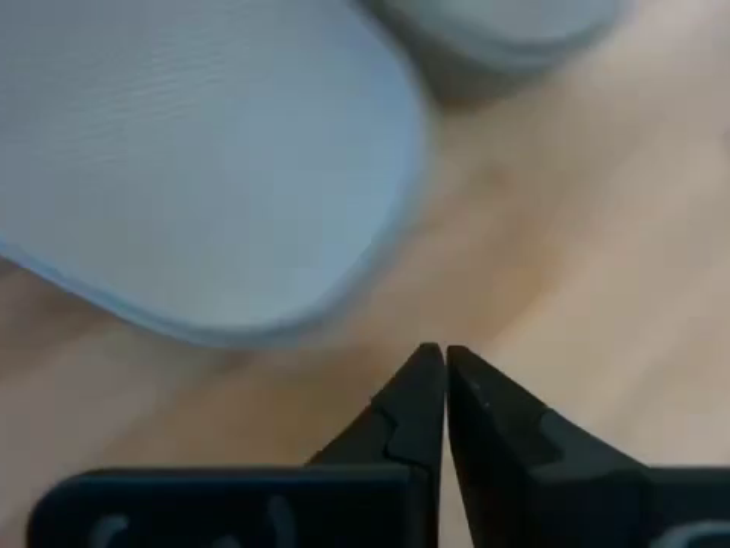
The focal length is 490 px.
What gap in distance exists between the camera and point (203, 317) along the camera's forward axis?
11.2 centimetres

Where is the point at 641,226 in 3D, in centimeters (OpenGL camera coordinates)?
(9.1, 1.6, -15.6)

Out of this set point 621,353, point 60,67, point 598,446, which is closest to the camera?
point 598,446

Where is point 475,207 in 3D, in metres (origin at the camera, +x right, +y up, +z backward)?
(0.031, 0.019, -0.139)

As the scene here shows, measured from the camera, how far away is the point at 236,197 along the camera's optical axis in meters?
0.118

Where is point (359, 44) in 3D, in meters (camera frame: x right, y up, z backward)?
(-0.001, 0.059, -0.127)

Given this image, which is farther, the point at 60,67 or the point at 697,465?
the point at 697,465

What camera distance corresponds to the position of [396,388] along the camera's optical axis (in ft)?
0.266

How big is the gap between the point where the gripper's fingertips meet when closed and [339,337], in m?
0.029

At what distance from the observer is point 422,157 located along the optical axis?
13.4 centimetres

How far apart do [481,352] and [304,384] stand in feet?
0.162

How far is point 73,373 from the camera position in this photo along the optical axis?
0.349 ft

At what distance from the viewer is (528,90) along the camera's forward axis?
14.8 centimetres

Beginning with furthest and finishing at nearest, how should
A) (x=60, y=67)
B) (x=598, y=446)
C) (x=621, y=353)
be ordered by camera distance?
1. (x=621, y=353)
2. (x=60, y=67)
3. (x=598, y=446)

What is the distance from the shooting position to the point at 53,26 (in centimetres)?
10.8

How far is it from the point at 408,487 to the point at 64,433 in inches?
3.84

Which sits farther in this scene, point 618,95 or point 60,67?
point 618,95

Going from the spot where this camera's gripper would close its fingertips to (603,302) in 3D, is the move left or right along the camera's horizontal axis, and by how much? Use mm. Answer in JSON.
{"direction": "right", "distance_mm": 57}

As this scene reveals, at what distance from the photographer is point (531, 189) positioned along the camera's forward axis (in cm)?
14.5

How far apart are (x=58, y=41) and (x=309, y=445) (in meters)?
0.104

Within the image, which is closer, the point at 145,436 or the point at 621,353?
the point at 145,436

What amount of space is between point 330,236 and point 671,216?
0.392 ft

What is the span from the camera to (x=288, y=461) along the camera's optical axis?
0.118 m

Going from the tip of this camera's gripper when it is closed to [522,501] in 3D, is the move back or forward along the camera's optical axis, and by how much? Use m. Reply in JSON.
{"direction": "back", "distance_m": 0.051}

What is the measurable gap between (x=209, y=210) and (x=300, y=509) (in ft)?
0.300

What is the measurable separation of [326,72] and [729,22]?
0.164 m

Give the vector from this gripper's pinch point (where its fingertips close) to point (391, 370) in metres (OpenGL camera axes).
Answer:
(-0.011, -0.005, -0.019)
